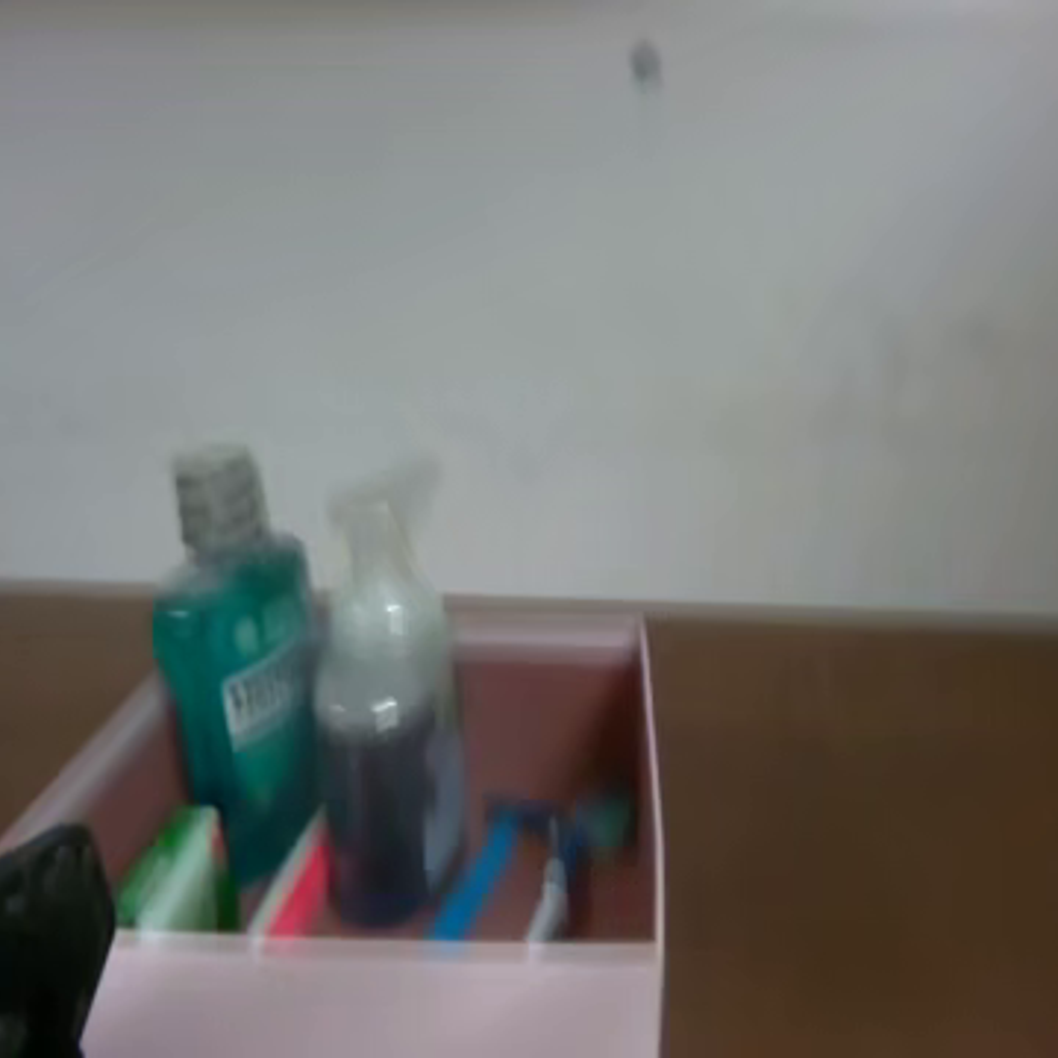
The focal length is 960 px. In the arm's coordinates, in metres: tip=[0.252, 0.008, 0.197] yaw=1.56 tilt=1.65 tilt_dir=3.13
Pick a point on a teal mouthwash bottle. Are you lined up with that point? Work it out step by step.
Teal mouthwash bottle: pixel (233, 615)
Spot straight below the gripper: below the image
Error right in the image ≈ -0.125 m
Error up in the image ≈ 0.240 m
Image right, in the arm's axes = (cos(yaw), sin(yaw)) = (cos(1.56), sin(1.56)) = (0.011, 1.000)
Image up, in the arm's axes = (-sin(yaw), cos(yaw)) = (-1.000, 0.011)
Move = error right * image right + error up * image up = -0.125 * (0.011, 1.000) + 0.240 * (-1.000, 0.011) = (-0.241, -0.122) m
Target = tip + move = (0.252, 0.008) + (-0.241, -0.122) = (0.011, -0.114) m
Distance to move = sqrt((-0.241)^2 + (-0.122)^2) = 0.270 m
Lined up (within 0.02 m)? 0.270 >= 0.02, so no
